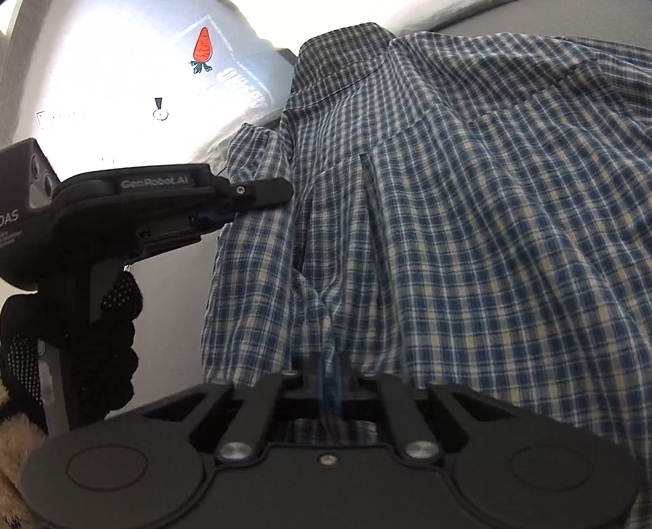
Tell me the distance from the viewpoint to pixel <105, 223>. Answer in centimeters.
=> 10.9
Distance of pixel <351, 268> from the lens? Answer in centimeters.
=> 18.0
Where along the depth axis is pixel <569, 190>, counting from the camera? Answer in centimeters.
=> 12.7
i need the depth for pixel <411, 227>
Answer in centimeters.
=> 17.0
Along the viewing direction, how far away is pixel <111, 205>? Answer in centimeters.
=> 10.8
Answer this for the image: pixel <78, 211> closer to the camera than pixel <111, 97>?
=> Yes
